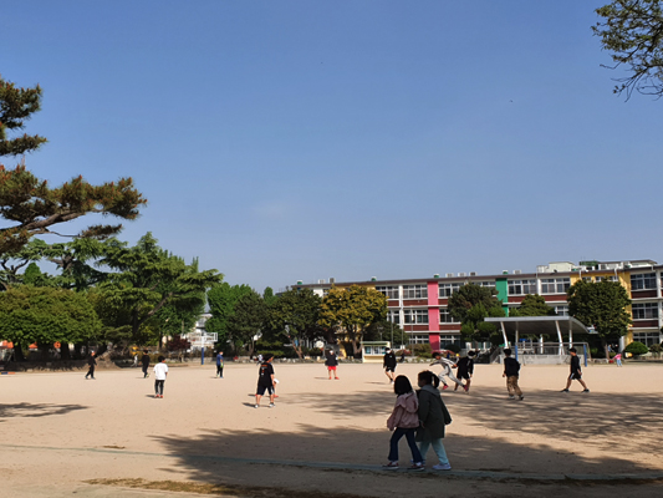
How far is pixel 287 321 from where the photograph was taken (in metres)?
79.2

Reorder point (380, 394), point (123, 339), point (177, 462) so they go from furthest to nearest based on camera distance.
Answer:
point (123, 339)
point (380, 394)
point (177, 462)

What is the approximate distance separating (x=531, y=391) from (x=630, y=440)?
1271 cm

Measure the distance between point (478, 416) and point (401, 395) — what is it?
24.3ft

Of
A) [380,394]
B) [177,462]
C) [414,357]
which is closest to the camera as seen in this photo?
[177,462]

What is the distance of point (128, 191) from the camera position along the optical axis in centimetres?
1413

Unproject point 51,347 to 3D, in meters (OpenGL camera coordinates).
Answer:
(-25.34, -8.96, -58.74)

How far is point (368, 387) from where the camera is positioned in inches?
1069

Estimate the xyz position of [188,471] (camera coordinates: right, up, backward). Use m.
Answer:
(-2.07, -3.21, -9.37)

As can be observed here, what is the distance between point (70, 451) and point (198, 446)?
2.18 m

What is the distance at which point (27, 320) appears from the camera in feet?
158

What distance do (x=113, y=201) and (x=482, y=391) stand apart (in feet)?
52.2

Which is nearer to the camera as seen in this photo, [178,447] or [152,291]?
[178,447]

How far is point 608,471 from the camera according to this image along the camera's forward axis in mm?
9027

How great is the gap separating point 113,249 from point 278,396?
144 feet

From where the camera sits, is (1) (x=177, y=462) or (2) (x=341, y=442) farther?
(2) (x=341, y=442)

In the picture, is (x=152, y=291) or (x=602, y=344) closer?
(x=152, y=291)

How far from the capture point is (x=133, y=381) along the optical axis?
34.4 metres

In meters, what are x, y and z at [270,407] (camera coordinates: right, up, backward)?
(-1.77, -4.61, -18.86)

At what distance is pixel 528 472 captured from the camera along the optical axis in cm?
901

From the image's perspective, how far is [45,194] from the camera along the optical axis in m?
13.4

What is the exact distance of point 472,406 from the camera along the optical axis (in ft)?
60.6

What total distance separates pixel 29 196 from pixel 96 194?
129cm
